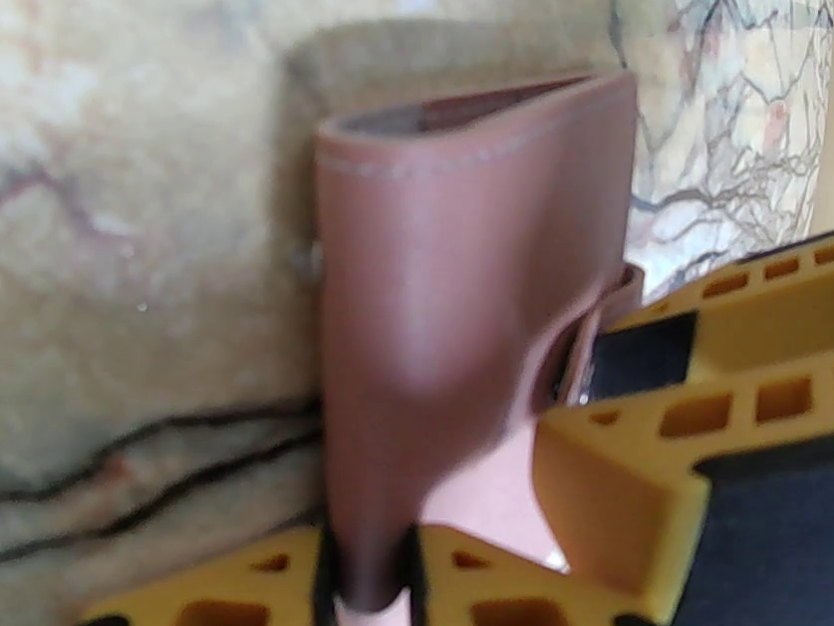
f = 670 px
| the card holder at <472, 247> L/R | right |
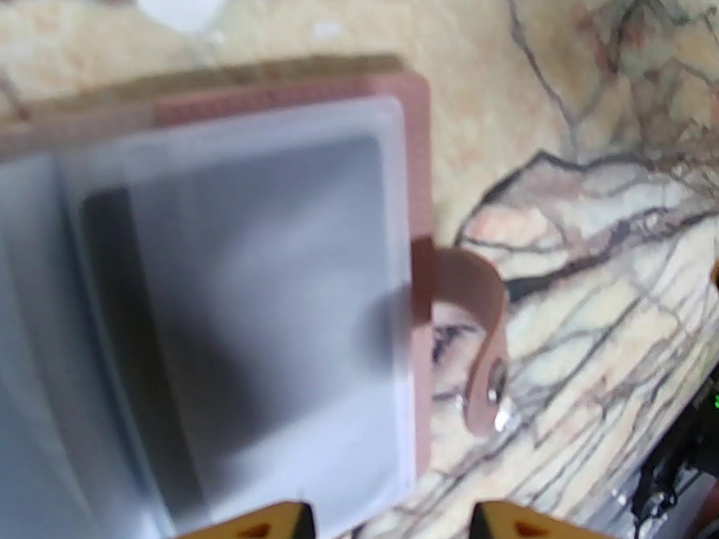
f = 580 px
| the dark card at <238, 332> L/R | left |
